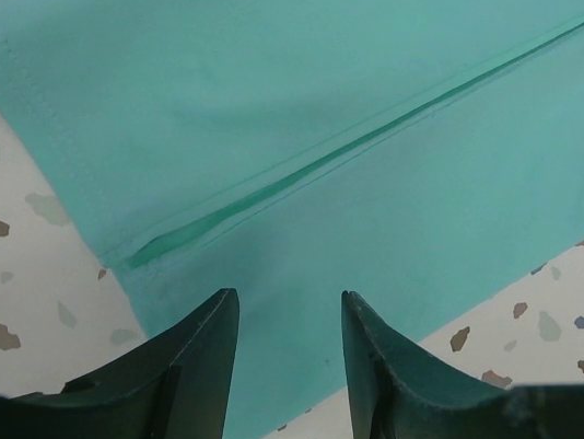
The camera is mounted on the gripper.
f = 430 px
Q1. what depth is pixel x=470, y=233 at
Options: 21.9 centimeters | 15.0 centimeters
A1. 21.9 centimeters

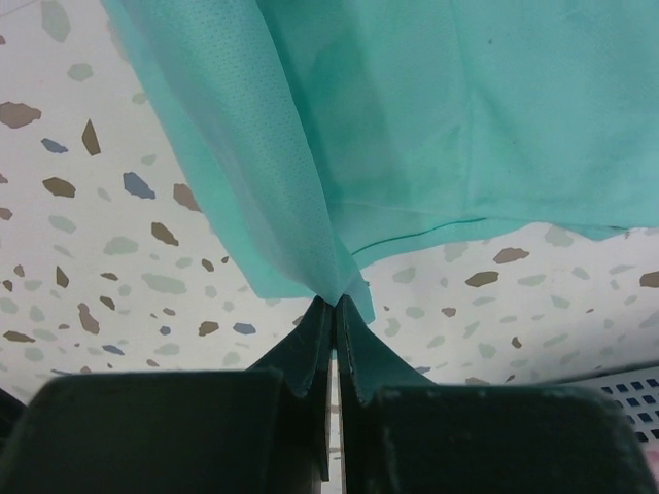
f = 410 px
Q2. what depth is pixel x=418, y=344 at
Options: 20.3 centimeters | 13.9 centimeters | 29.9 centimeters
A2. 29.9 centimeters

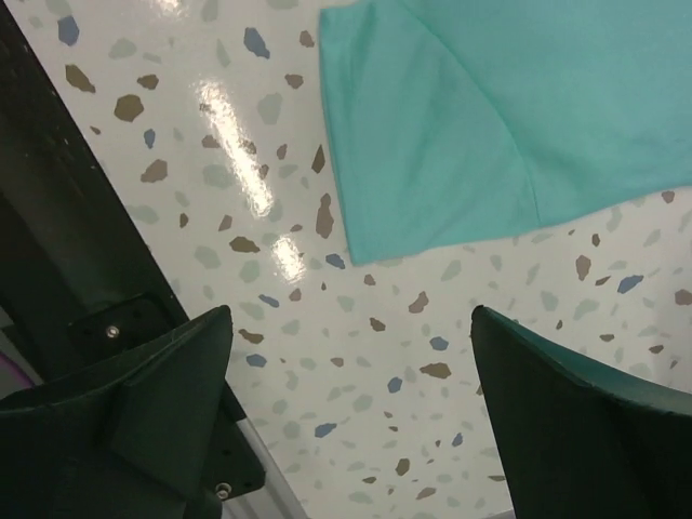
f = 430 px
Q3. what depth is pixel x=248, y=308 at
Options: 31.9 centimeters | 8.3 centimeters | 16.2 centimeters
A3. 31.9 centimeters

